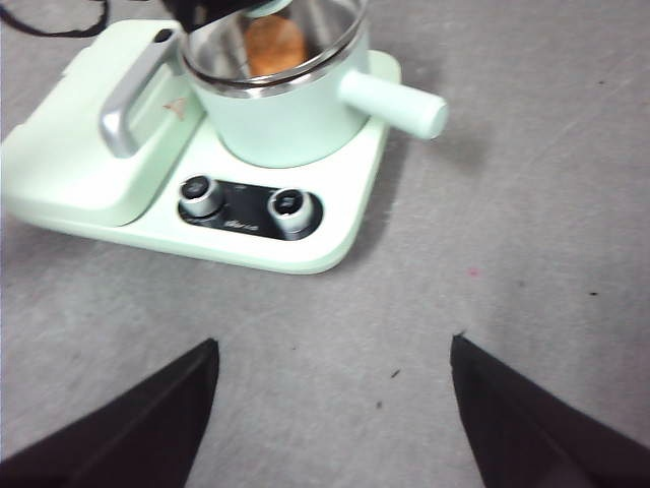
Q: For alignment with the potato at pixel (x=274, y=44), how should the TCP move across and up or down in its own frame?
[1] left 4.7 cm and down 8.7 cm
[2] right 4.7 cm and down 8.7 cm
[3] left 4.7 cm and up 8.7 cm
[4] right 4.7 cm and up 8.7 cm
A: [3]
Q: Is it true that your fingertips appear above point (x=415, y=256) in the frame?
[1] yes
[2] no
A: [2]
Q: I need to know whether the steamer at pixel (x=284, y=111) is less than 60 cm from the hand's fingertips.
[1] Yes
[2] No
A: [1]
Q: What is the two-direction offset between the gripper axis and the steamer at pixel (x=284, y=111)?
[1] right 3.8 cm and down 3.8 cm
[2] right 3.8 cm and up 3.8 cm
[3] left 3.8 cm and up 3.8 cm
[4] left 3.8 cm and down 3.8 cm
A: [3]
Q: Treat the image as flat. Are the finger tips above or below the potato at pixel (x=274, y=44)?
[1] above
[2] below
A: [2]
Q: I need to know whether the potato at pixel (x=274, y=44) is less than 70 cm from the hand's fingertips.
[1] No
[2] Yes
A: [2]
